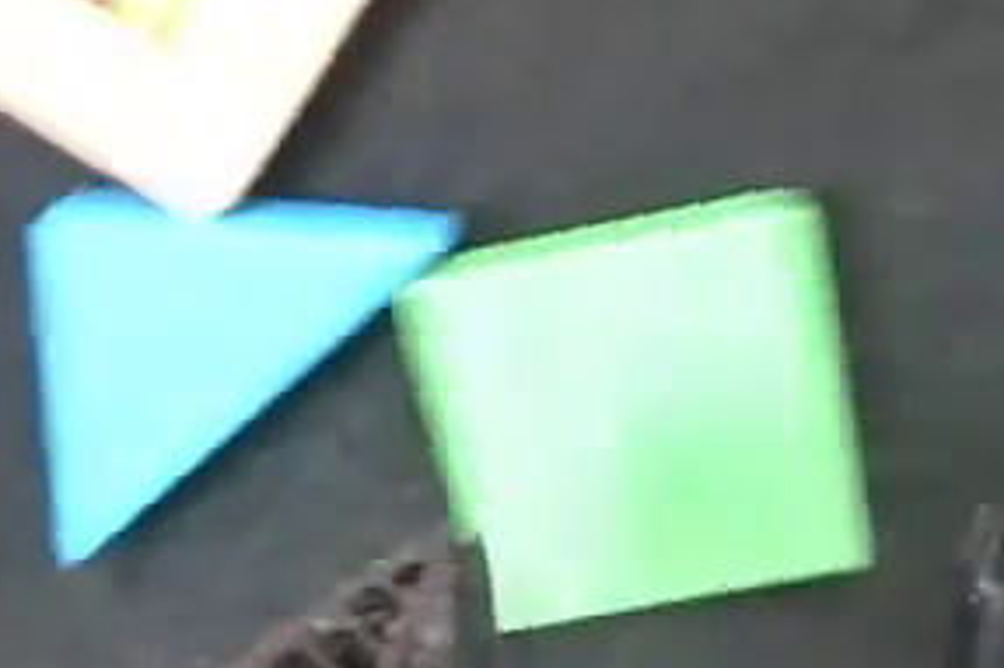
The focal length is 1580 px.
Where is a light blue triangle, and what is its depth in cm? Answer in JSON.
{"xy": [180, 351], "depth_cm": 13.7}
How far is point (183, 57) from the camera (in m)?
0.13
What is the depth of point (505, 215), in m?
0.14
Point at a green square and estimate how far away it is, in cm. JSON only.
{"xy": [634, 403], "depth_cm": 14.1}
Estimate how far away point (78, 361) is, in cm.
13.8
